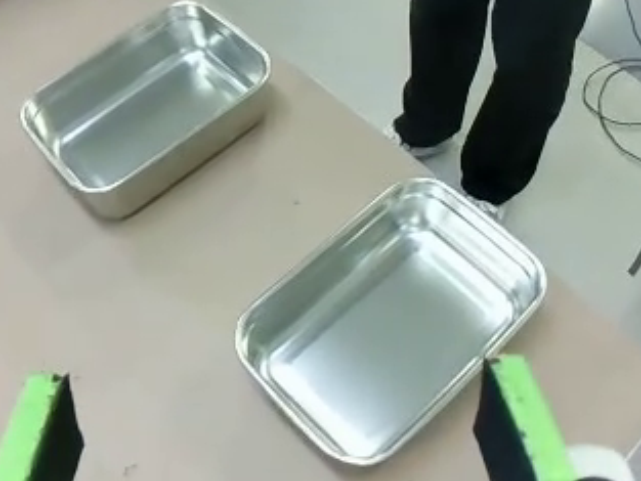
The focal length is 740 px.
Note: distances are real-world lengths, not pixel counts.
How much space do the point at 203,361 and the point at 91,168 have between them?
195mm

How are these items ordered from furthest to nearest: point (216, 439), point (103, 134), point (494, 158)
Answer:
point (494, 158) → point (103, 134) → point (216, 439)

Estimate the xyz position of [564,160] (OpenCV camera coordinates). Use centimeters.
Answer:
(56.7, -17.6, 164.7)

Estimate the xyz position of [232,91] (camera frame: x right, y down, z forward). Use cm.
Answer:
(-7.4, -12.6, 61.3)

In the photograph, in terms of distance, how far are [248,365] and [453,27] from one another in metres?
0.998

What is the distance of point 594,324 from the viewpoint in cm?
50.8

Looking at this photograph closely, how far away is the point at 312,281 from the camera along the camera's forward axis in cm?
49.1

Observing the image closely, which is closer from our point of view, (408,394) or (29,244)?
(408,394)

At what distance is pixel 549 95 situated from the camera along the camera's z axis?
48.18 inches

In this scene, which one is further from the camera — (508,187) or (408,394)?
(508,187)

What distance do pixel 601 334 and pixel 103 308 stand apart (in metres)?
0.361

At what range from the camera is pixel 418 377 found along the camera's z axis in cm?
49.4

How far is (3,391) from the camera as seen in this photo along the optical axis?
0.490 meters

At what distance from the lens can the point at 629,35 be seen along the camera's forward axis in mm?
1819

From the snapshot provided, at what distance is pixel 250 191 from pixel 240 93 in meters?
0.097

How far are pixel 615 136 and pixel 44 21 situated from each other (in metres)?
1.399

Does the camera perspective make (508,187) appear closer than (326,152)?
No

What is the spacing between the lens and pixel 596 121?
1.691 metres

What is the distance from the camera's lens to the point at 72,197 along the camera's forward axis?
57.1 cm

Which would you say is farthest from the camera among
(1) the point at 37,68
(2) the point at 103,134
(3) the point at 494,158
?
(3) the point at 494,158

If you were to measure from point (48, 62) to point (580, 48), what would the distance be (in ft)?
5.004

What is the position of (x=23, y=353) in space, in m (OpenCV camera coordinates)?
(-0.214, 0.085, 0.505)

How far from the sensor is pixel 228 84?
0.616 m
